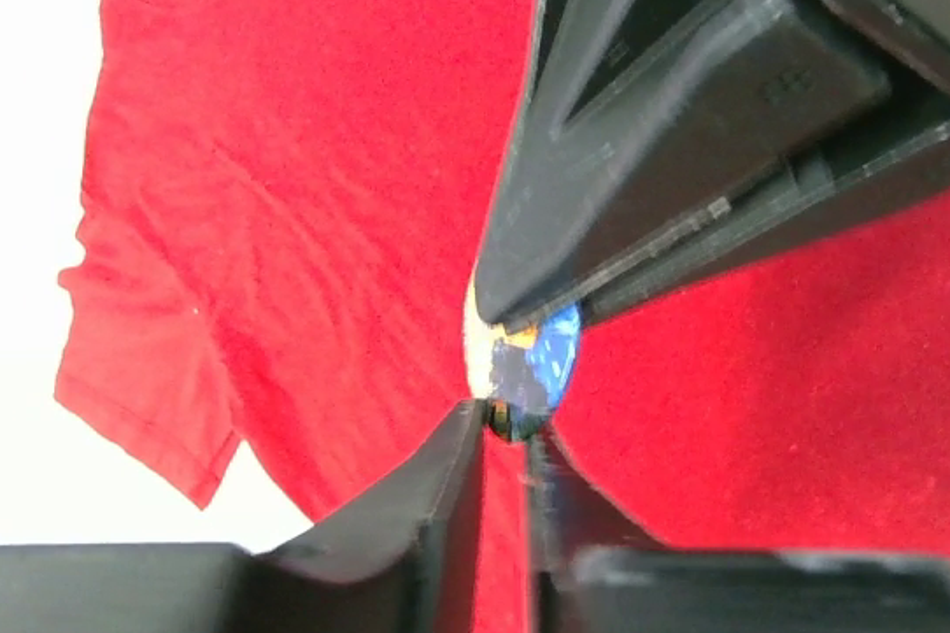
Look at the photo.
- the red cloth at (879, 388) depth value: 272 mm.
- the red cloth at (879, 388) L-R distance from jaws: Right by 144 mm.
